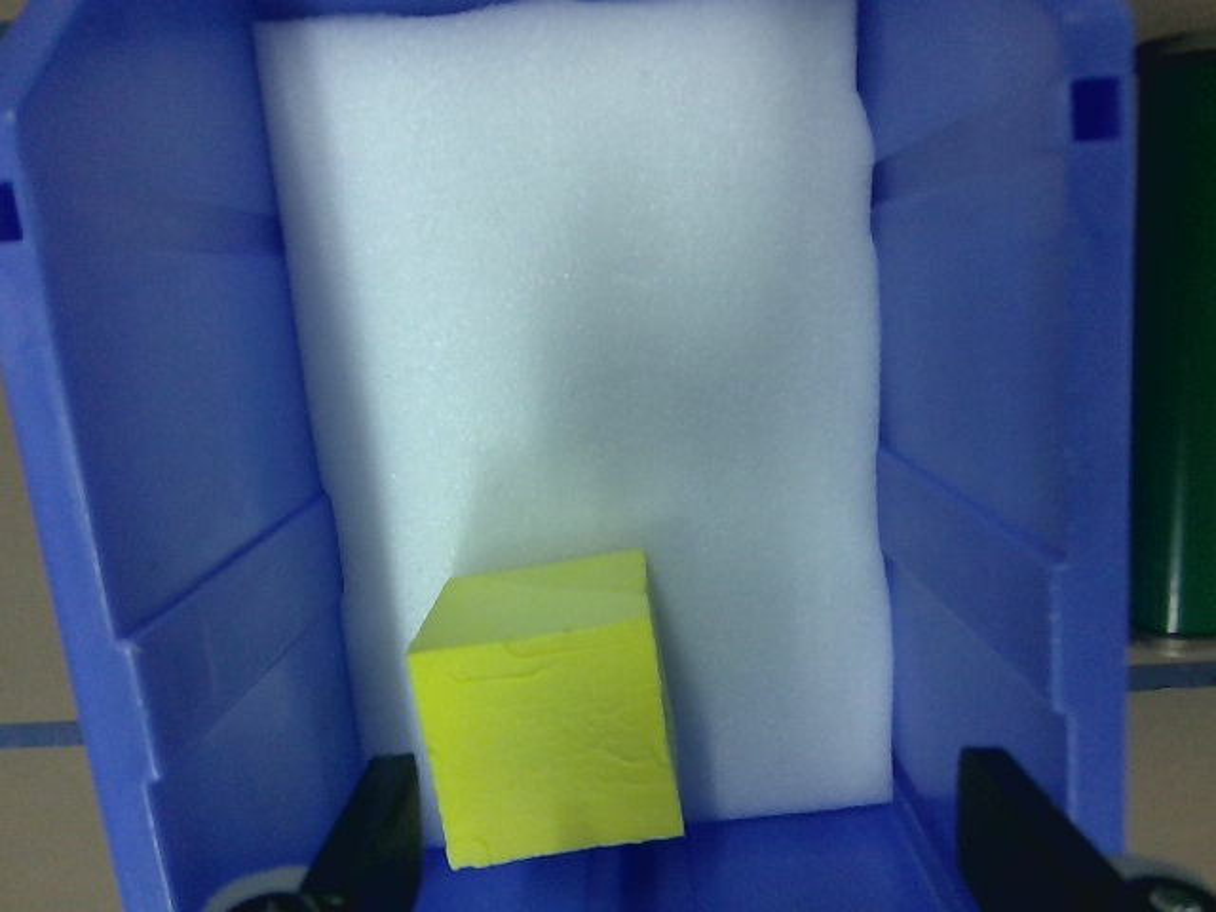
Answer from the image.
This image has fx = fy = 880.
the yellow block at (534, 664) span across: 6 centimetres.
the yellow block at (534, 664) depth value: 21 centimetres.
